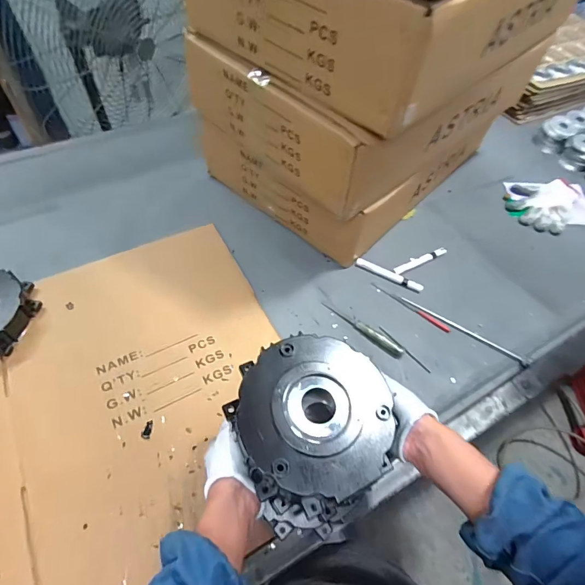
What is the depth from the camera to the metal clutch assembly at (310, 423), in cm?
41.3
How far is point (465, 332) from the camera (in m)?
0.729
